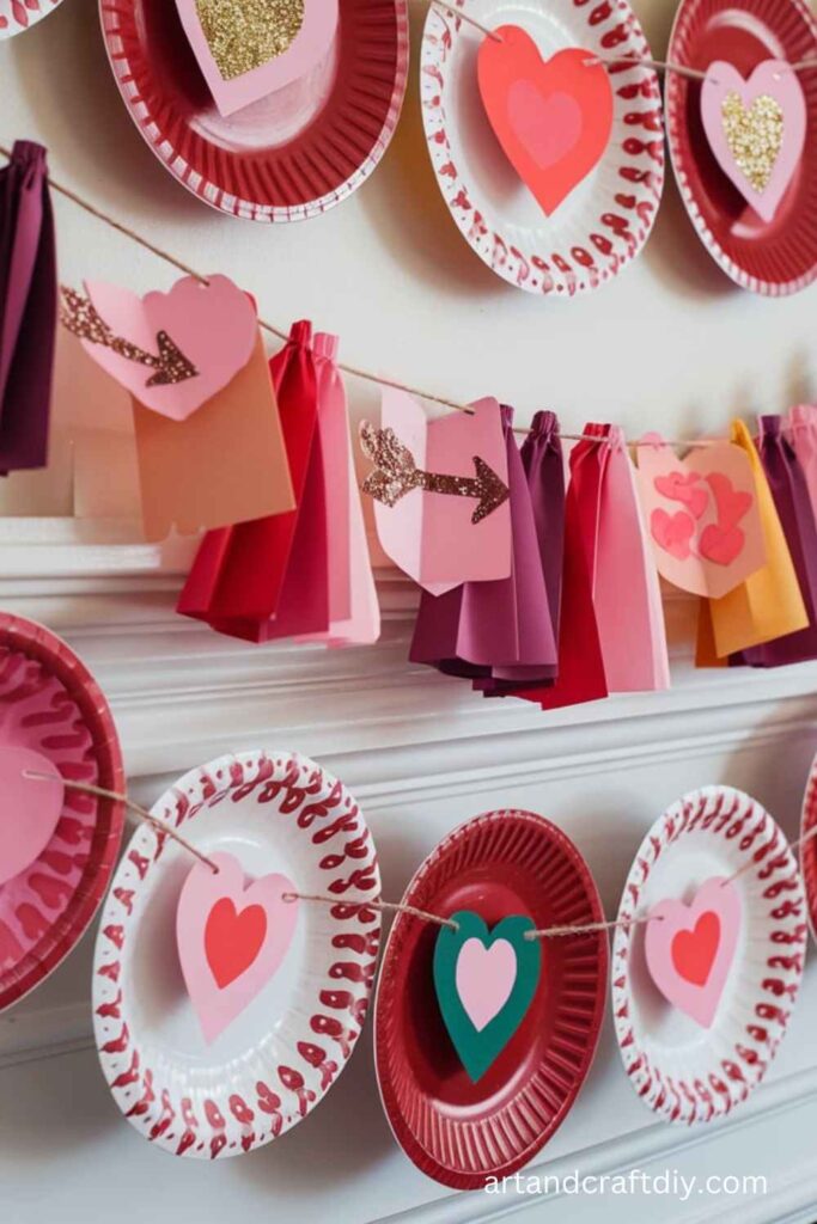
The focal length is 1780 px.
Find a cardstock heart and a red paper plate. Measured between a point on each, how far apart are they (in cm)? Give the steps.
Cardstock heart: at (231, 937), depth ≈ 85.5 cm
Red paper plate: at (548, 1028), depth ≈ 99.0 cm
Gap in the image plane ≈ 17.9 cm
Depth gap = 99.0 - 85.5 = 13.5 cm
Straight-line distance = sqrt(gap in the image plane^2 + depth gap^2) = sqrt(17.9^2 + 13.5^2) = 22.4 cm
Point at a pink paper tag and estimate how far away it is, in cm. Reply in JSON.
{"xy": [441, 515], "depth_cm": 89.0}
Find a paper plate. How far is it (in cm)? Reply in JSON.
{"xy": [296, 995], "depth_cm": 89.8}
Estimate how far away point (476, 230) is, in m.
0.927
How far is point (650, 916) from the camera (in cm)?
102.6
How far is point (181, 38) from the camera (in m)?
0.837
